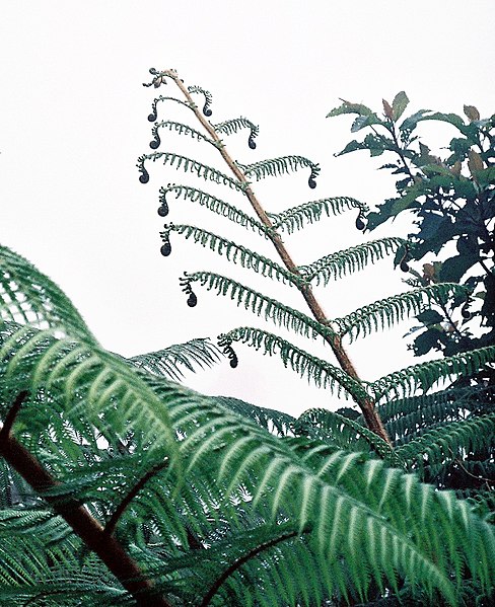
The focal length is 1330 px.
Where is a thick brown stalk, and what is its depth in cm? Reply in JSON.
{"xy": [289, 264], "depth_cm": 360.1}
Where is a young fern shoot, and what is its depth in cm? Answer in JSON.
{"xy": [274, 236], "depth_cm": 362.1}
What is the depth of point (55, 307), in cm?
205.5
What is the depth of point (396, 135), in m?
5.025
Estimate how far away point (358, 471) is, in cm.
215.8
